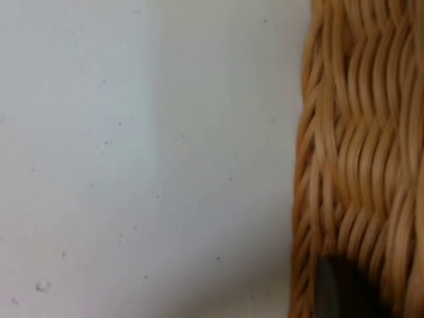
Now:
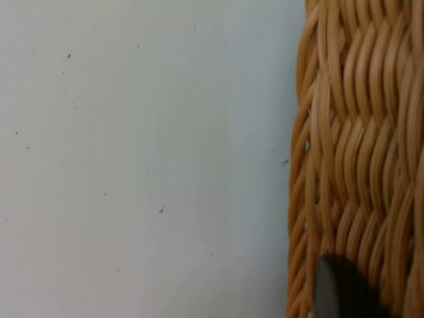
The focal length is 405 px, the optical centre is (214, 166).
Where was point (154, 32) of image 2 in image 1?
out of view
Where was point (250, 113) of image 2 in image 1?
out of view
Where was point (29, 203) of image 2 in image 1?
out of view
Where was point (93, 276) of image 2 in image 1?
out of view
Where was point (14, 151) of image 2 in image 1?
out of view
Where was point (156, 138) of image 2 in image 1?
out of view
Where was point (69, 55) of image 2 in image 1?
out of view
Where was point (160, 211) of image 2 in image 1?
out of view
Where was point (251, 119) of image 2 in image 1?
out of view
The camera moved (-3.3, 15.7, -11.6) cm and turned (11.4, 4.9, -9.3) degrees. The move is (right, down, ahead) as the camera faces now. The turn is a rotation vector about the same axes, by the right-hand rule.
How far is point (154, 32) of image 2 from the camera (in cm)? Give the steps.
In image 1: out of view, so can't triangulate
Estimated depth ≈ 21.5 cm
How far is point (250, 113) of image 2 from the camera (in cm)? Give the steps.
In image 1: out of view, so can't triangulate
Estimated depth ≈ 26.2 cm
